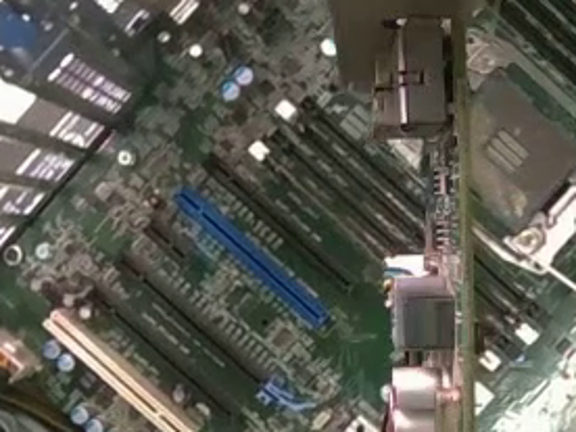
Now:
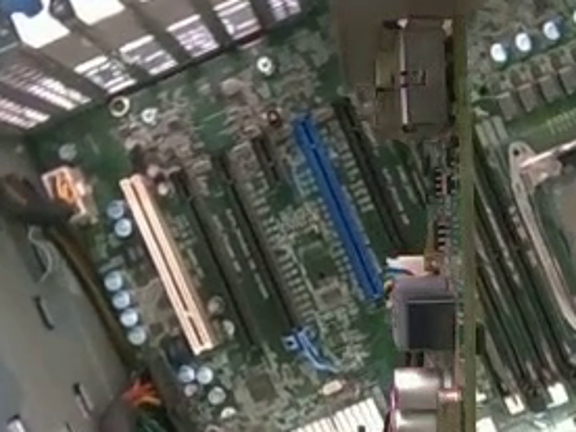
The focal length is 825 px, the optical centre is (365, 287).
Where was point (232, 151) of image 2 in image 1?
[132, 248]
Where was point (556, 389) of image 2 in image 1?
[522, 330]
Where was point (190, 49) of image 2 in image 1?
[52, 175]
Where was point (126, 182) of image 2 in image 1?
[48, 322]
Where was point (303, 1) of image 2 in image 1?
[130, 85]
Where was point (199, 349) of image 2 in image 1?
out of view
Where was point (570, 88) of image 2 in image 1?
hidden
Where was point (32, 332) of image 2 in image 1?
out of view
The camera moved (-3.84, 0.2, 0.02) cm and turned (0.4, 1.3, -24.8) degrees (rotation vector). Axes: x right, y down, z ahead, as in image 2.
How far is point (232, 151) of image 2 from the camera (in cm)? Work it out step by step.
In image 1: (132, 248)
Lens distortion: small
Without the rotation = (132, 248) rotated by (-0.4, -1.3, 24.8) degrees = (149, 155)
Parallax in x = 149 - 232 = -83 px
Pixels from centre = 149 - 365 = -216 px
Depth = (focal length * move right - pixels from centre * move ahead) / parallax = (825 * (-3.84) - (-216) * 0.02) / (-83) = (-3168 - (-4.32)) / (-83) = -3163.68 / (-83) = 38.1 cm
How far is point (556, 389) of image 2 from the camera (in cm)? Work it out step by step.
In image 1: (522, 330)
Lens distortion: small
Without the rotation = (522, 330) rotated by (-0.4, -1.3, 24.8) degrees = (470, 393)
Parallax in x = 470 - 556 = -86 px
Pixels from centre = 470 - 365 = 105 px
Depth = (focal length * move right - pixels from centre * move ahead) / parallax = (825 * (-3.84) - 105 * 0.02) / (-86) = (-3168 - 2.1) / (-86) = -3170.1 / (-86) = 36.9 cm
